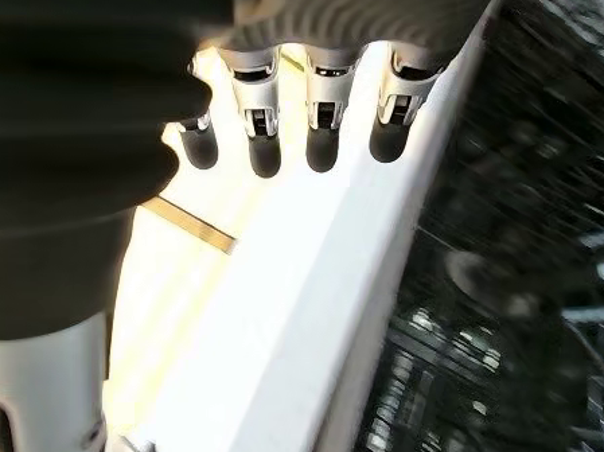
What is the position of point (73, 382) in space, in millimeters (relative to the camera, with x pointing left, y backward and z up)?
(38, -66, -26)

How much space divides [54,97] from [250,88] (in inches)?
4.03

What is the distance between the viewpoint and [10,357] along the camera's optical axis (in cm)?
5.9

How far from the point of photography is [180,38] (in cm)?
5.5

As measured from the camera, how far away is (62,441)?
70 millimetres

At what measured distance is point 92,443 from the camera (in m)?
0.075

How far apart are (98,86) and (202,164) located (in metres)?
0.120

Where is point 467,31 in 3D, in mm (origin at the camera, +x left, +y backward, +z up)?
(-33, -93, 38)

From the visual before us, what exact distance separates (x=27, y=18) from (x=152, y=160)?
0.022 metres

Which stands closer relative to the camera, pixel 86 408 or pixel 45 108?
pixel 45 108

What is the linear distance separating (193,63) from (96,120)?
0.060ft

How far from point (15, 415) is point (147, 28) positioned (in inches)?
2.47

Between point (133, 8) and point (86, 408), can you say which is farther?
point (86, 408)

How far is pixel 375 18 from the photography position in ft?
0.268

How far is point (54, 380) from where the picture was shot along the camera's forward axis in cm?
6.4

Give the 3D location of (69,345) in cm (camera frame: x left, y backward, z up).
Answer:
(3.7, -6.3, -1.9)

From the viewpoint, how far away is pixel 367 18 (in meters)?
0.081

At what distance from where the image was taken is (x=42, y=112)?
0.154 feet

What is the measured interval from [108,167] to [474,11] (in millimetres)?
73

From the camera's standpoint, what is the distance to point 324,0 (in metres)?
0.074
